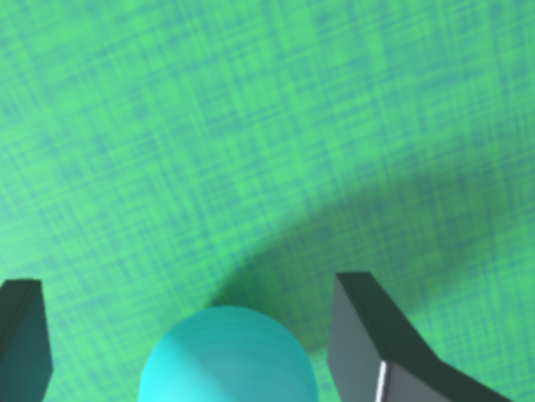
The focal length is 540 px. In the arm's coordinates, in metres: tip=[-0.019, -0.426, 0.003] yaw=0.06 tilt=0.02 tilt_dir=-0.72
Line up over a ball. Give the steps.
Ball: at (229, 401)
Going straight down, the gripper lands at: (183, 179)
Gap right in the picture ≈ 0.013 m
Gap up in the picture ≈ -0.054 m
Picture right, in the arm's axes = (cos(yaw), sin(yaw)) = (cos(0.06), sin(0.06)) = (0.998, 0.060)
Picture up, in the arm's axes = (-sin(yaw), cos(yaw)) = (-0.060, 0.998)
Move = gap right × picture right + gap up × picture up = 0.013 × (0.998, 0.060) + (-0.054) × (-0.060, 0.998) = (0.016, -0.053) m
Goal = tip + move = (-0.019, -0.426) + (0.016, -0.053) = (-0.003, -0.479) m
Distance to move = √(0.016² + (-0.053)²) = 0.055 m
Already lined up (within 0.02 m)? 0.055 ≥ 0.02, so no
